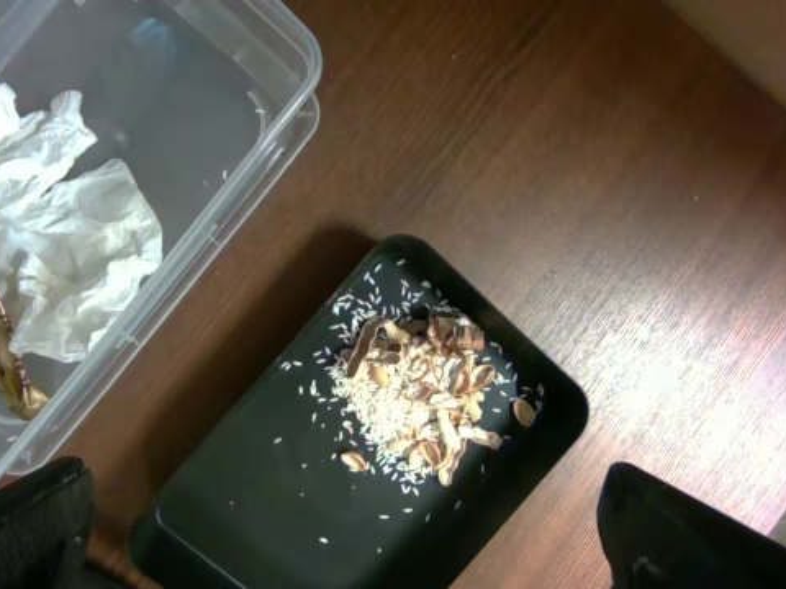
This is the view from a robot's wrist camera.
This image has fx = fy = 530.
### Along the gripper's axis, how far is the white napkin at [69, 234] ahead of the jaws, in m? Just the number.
0.237

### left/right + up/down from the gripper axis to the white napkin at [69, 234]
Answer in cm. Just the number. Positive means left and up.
[16.9, -3.1]

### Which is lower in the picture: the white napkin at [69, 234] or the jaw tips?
The jaw tips

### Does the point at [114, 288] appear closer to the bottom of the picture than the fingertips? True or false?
False

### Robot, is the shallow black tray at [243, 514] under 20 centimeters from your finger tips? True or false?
False

